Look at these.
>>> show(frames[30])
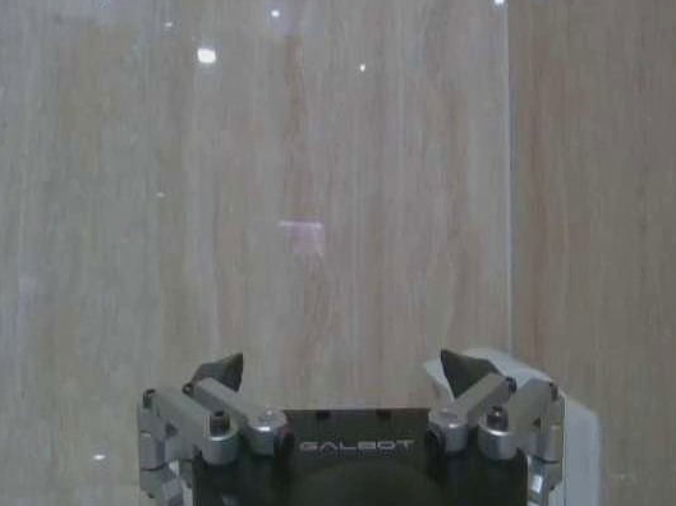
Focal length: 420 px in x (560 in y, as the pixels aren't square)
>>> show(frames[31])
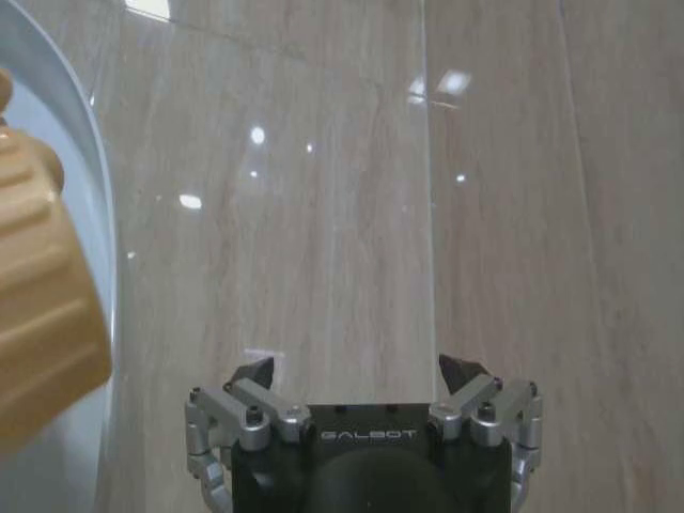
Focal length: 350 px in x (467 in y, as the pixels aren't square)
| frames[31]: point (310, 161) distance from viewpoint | 0.535 m |
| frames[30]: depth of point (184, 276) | 0.516 m |
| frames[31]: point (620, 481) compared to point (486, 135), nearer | point (620, 481) |
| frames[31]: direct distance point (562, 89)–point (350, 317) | 0.316 m |
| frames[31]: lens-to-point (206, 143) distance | 0.488 m |
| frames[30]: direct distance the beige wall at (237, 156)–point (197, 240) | 0.098 m |
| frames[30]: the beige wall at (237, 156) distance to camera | 0.543 m |
